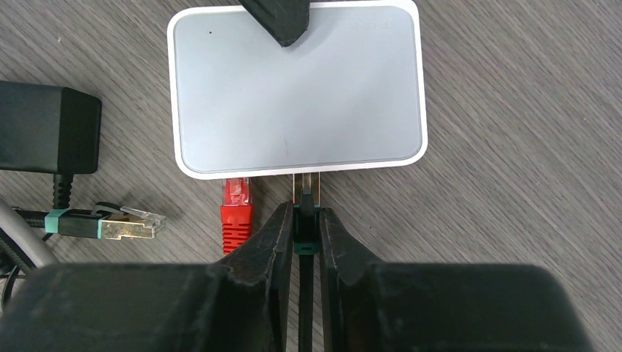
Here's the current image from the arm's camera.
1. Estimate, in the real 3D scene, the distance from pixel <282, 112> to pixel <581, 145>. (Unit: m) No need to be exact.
0.15 m
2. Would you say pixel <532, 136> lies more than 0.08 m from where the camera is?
Yes
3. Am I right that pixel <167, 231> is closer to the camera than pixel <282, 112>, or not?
No
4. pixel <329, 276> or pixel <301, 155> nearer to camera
Pixel <329, 276>
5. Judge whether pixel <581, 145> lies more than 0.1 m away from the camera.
Yes
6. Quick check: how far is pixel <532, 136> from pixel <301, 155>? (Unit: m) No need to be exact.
0.12 m
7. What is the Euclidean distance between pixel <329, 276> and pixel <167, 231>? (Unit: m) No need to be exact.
0.11 m
